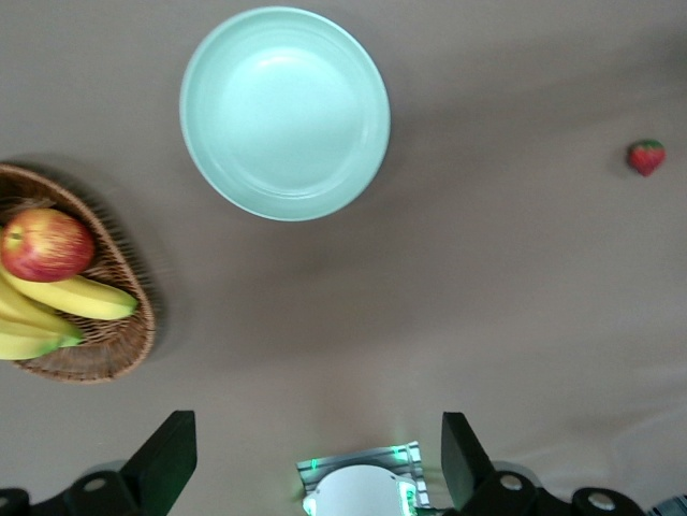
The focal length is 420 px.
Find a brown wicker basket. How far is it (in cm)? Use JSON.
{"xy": [108, 334], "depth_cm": 52.0}
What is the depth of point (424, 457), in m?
0.664
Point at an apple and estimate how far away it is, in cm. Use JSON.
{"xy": [44, 244], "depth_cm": 39.4}
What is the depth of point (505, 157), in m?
0.451
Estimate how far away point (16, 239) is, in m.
0.394
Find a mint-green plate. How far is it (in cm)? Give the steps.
Location: (283, 113)
Edges: (179, 113), (390, 113)
Apparent size = 390 - 179 = 211 px
Physical size: about 20.0 cm
Distance = focal length * physical size / apparent size = 420 * 20.0 / 211 = 39.8 cm
